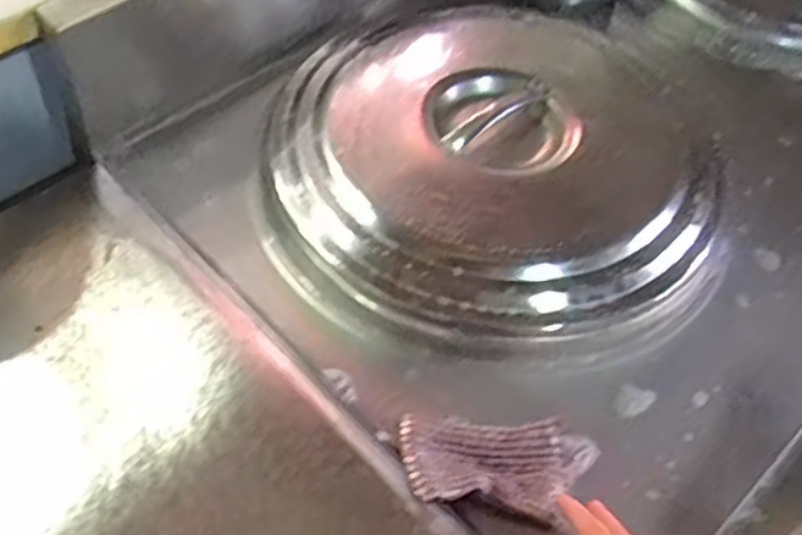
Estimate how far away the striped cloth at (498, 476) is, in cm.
58.5
